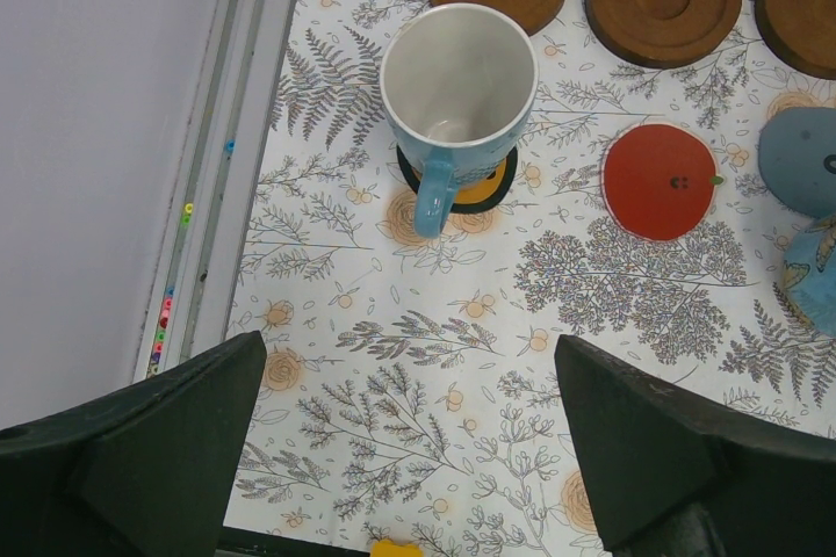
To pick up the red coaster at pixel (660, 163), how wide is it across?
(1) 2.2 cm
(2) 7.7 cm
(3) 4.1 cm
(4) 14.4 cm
2
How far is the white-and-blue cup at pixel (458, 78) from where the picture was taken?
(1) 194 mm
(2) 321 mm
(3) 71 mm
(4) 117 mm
2
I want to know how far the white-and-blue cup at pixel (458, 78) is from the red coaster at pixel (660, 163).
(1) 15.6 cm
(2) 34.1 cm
1
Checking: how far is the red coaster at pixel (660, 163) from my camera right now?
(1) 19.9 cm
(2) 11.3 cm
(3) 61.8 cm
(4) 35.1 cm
4
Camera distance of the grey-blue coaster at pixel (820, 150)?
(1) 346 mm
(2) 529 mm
1
